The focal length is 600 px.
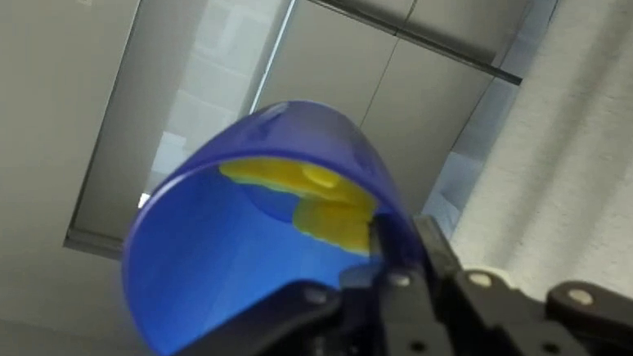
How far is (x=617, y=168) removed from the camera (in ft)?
4.642

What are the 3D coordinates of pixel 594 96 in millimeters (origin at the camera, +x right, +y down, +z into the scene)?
(697, -204, 1544)

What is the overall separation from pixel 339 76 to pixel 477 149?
2.655 ft

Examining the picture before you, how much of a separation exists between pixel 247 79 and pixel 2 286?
1.477 metres

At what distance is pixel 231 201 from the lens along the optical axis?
0.202m

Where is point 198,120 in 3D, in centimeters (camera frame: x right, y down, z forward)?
(-55.5, -26.8, 278.4)

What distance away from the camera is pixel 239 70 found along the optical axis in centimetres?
276.7

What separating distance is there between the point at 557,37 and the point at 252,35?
1.445 meters

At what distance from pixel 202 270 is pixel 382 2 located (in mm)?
2813

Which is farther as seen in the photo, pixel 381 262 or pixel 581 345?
pixel 381 262

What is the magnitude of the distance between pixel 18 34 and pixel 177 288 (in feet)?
8.771

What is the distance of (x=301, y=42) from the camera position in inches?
110.10

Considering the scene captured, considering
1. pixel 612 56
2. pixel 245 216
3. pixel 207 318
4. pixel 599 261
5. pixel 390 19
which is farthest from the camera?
pixel 390 19

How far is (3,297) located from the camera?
2718 millimetres

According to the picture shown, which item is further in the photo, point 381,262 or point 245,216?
point 245,216

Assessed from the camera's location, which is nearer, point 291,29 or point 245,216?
point 245,216

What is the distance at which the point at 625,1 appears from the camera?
1470 mm

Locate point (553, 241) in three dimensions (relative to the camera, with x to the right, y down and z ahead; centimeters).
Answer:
(60.5, 16.4, 157.1)

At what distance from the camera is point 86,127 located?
2626mm

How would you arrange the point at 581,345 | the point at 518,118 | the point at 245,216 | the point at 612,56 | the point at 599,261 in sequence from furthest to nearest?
the point at 518,118, the point at 612,56, the point at 599,261, the point at 245,216, the point at 581,345

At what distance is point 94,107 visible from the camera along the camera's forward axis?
261.6 centimetres

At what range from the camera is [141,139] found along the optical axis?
273.7 cm

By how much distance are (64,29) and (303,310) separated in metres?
2.698
